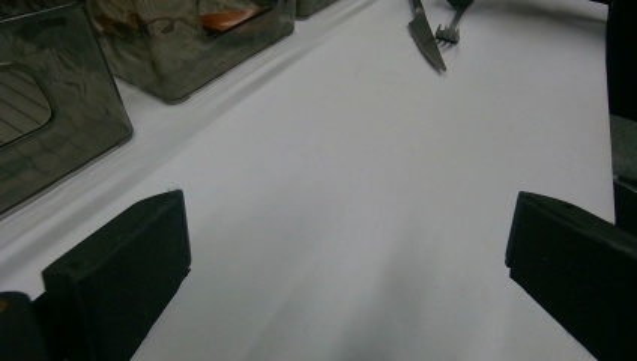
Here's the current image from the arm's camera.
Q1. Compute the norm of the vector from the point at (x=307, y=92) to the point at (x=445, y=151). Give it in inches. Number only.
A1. 4.2

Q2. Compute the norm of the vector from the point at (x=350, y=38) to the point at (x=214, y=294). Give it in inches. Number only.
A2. 10.3

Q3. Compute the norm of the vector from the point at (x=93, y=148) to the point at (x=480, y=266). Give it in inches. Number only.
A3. 8.2

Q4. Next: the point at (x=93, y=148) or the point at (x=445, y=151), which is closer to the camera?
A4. point at (x=93, y=148)

